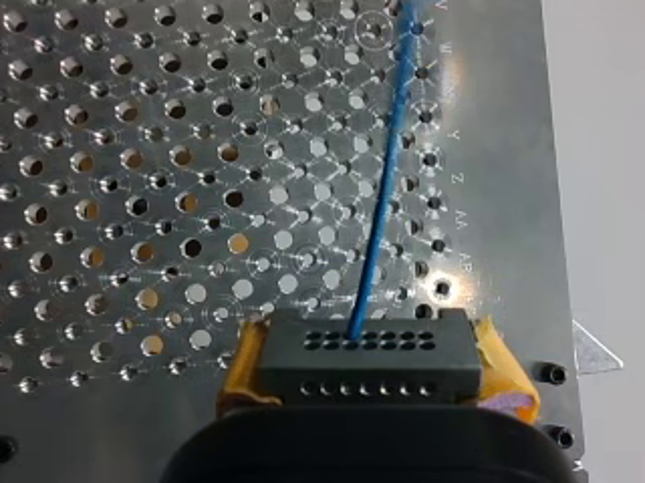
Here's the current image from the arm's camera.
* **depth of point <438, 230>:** 11 in.
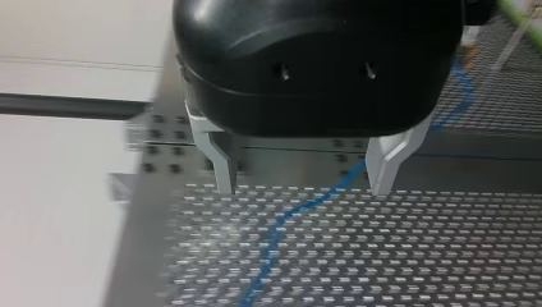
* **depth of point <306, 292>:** 15 in.
